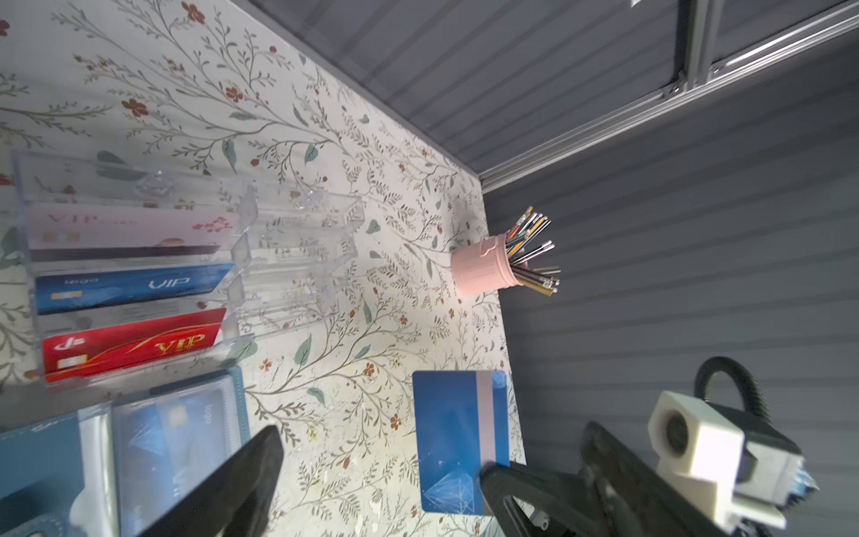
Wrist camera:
Input: Holding the camera still, in which sideways direction must the red VIP card at 87,353 be moved to be centred in the image?
a) left
b) right
Output: b
Input: Without touching the camera, which way should the blue credit card at 94,289 be moved sideways so that it's centred horizontally in the frame?
a) left
b) right
Output: b
